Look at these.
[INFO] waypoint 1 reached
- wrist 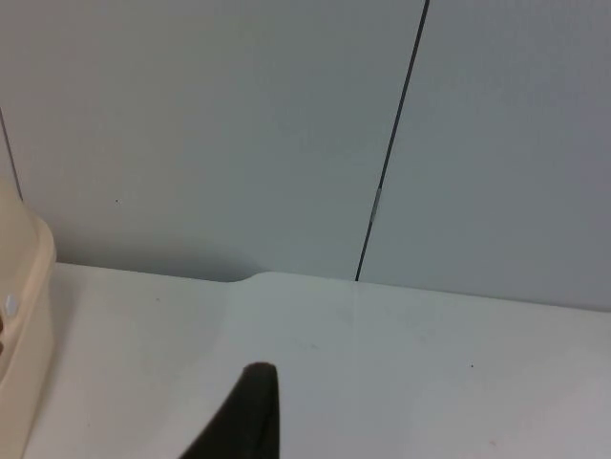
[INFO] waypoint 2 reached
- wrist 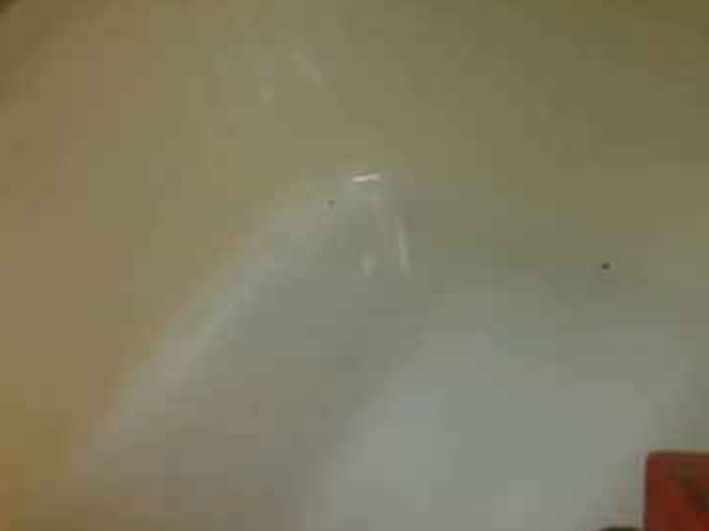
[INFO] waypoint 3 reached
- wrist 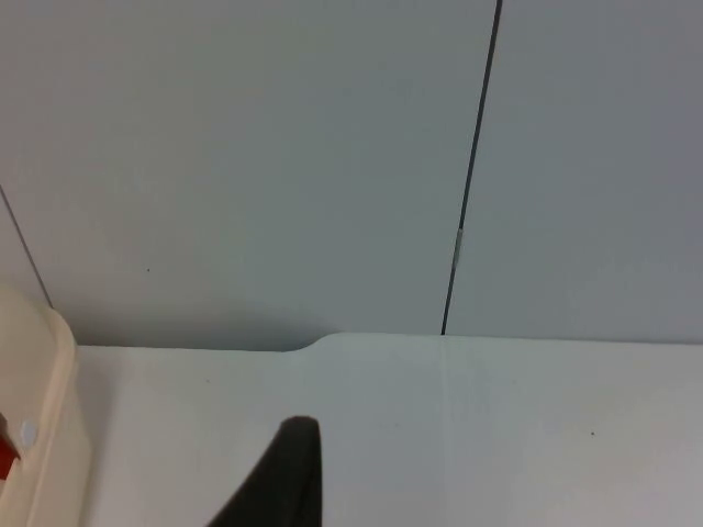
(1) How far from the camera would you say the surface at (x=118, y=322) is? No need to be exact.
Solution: approx. 70 cm
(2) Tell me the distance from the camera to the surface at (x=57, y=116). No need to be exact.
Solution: approx. 51 cm
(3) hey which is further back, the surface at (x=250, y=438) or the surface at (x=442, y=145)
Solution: the surface at (x=250, y=438)
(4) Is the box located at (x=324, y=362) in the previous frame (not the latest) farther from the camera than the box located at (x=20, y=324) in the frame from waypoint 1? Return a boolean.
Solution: false
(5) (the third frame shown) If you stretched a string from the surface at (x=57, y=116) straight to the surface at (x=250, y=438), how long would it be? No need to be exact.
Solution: approx. 31 cm
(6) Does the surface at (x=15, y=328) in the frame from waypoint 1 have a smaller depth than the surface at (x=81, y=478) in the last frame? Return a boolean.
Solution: true
